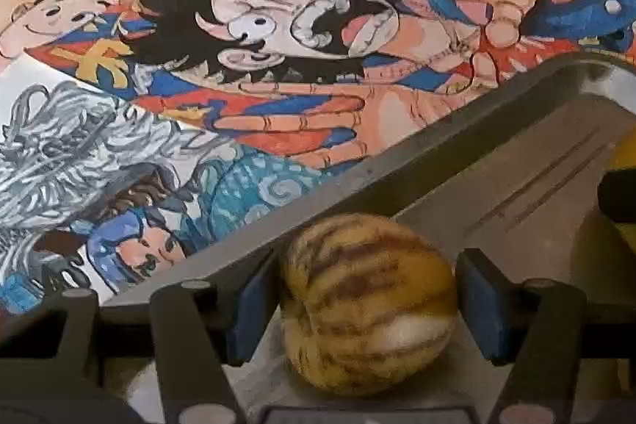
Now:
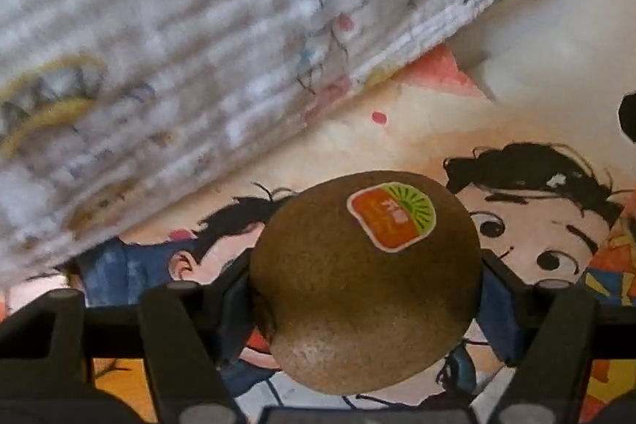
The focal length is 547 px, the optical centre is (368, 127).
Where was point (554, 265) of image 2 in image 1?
[77, 17]
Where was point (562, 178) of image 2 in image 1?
out of view
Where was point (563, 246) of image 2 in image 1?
[87, 9]
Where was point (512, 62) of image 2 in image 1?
out of view
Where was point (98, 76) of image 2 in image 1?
out of view
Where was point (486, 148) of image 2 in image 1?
out of view
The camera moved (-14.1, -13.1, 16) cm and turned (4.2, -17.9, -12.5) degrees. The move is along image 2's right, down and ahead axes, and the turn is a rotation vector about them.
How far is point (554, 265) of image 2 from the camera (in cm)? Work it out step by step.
Same point in image 1: (77, 17)
Lens distortion: too large to triangulate
Depth by eye ≈ 20.5 cm
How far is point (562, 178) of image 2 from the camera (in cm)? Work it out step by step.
Same point in image 1: out of view, so can't triangulate
Depth by eye ≈ 24.5 cm
